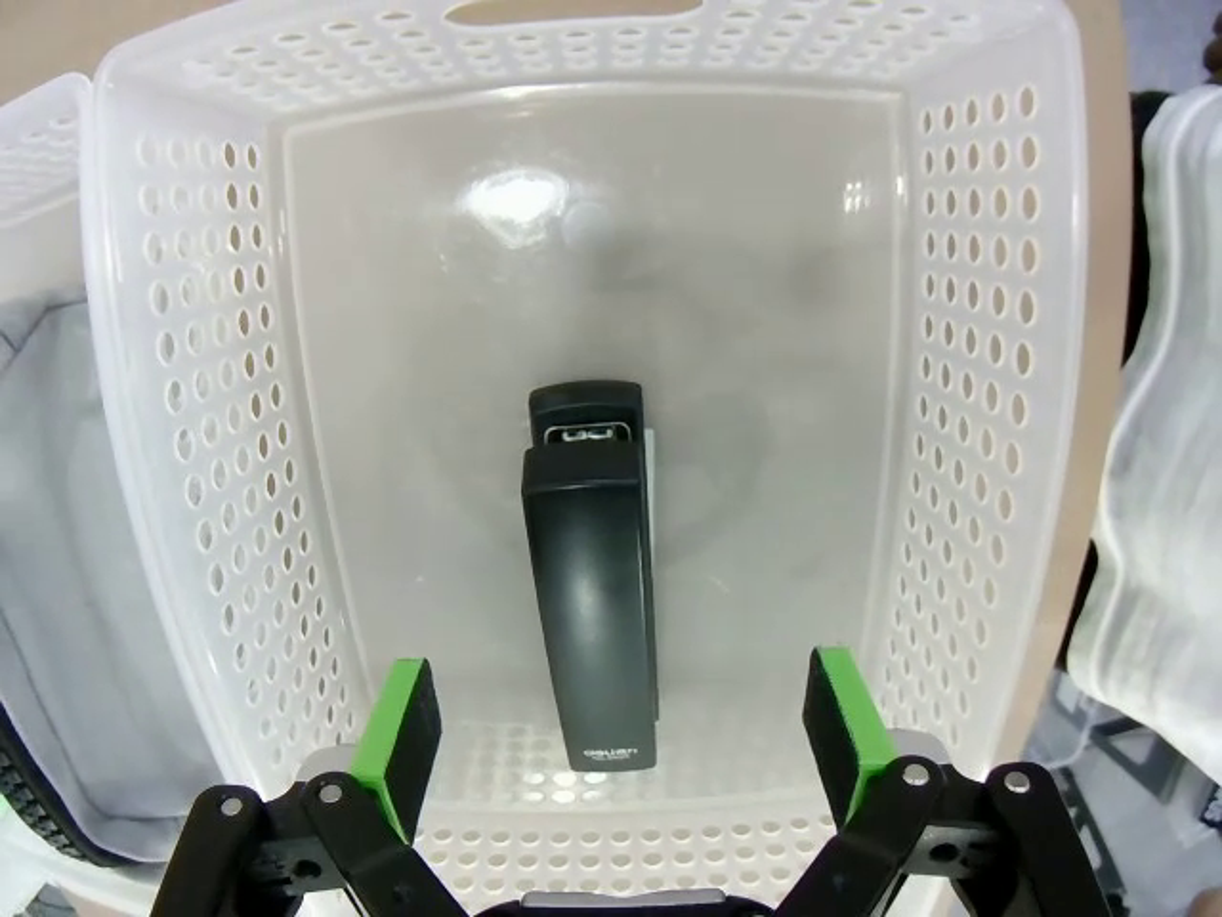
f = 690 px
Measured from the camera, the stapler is 0.169 metres away.
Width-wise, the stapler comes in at 0.029 metres.
